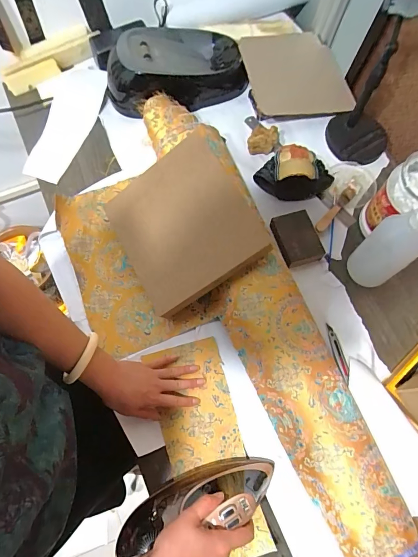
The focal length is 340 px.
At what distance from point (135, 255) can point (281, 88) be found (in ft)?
1.61

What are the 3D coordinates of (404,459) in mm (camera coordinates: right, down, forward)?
(302, 282, 509)

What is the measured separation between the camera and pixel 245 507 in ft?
1.28

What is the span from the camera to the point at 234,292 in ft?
1.91

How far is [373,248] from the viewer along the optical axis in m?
0.61

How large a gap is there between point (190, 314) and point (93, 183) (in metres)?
0.33

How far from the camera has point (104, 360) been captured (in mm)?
474

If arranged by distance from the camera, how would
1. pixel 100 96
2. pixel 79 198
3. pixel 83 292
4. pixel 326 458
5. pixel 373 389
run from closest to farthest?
1. pixel 326 458
2. pixel 373 389
3. pixel 83 292
4. pixel 79 198
5. pixel 100 96

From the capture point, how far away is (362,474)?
0.45m

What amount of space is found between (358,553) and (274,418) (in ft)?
0.67

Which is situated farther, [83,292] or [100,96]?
[100,96]

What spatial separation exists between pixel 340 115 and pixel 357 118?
0.04 metres

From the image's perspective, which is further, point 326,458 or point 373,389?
point 373,389

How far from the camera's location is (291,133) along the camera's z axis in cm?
79.1

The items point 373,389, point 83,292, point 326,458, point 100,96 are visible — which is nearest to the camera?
point 326,458

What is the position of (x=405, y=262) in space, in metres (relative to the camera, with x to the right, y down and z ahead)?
(0.319, -0.020, 0.588)

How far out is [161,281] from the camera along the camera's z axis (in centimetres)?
60.3

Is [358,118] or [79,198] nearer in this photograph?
[79,198]

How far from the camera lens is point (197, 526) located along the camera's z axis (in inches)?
13.97

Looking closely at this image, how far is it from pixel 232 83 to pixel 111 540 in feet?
4.50

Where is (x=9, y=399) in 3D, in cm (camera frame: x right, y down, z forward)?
(-14.5, 8.8, 22.5)

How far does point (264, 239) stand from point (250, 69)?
0.45 metres

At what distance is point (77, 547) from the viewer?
3.276 feet
